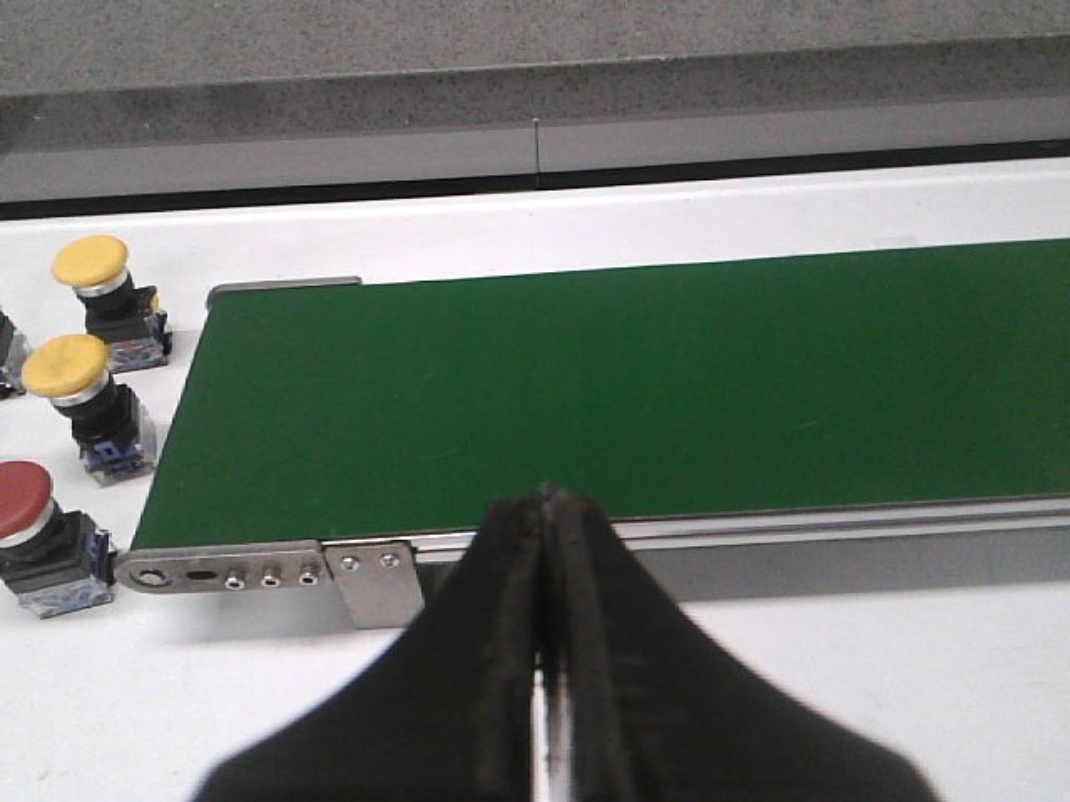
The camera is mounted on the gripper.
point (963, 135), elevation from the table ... 1.8 cm
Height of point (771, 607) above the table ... 0.0 cm
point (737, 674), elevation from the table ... 27.6 cm
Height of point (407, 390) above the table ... 6.7 cm
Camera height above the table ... 34.8 cm
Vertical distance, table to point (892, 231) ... 0.0 cm
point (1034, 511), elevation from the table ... 6.1 cm
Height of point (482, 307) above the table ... 6.8 cm
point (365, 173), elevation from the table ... 1.7 cm
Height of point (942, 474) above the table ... 6.8 cm
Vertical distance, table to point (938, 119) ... 3.4 cm
